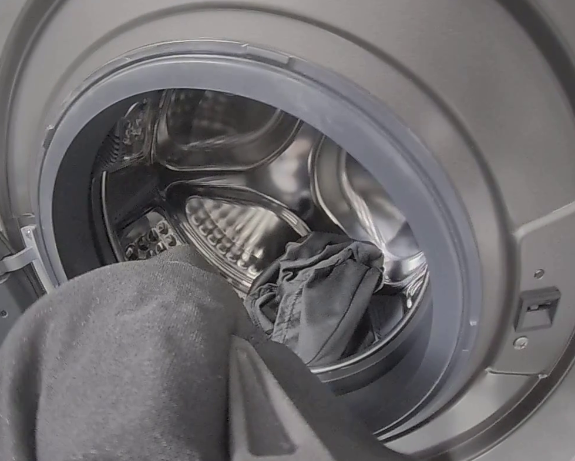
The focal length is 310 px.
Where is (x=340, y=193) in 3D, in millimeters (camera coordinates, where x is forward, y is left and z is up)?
(429, -74, 50)

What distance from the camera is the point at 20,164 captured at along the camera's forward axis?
18.9 cm

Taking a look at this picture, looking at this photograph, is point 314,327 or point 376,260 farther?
point 376,260

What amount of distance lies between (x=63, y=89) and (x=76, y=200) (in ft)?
0.354

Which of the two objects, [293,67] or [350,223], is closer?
[293,67]

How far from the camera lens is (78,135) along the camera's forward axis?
0.156m

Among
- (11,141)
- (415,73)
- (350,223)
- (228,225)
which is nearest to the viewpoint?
(415,73)

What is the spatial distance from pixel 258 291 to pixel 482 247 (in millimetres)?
310

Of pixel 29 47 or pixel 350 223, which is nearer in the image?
pixel 29 47

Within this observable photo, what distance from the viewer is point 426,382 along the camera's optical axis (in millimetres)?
174

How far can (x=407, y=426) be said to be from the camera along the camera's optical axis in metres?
0.196

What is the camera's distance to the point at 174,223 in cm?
53.8

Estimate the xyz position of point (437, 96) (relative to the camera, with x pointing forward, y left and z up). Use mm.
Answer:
(110, -61, 49)

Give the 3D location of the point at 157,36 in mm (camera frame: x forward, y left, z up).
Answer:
(119, 59, 94)

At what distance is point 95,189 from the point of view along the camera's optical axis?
0.246 metres

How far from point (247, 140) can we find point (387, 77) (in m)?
0.343

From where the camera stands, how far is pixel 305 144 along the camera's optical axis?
0.408 meters

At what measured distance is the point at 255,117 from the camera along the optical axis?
415 millimetres

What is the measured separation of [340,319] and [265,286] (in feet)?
0.409

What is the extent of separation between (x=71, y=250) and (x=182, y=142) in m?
0.298

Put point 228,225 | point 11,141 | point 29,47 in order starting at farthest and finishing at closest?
1. point 228,225
2. point 11,141
3. point 29,47

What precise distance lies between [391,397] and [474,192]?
14.8cm

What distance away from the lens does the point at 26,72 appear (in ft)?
0.466
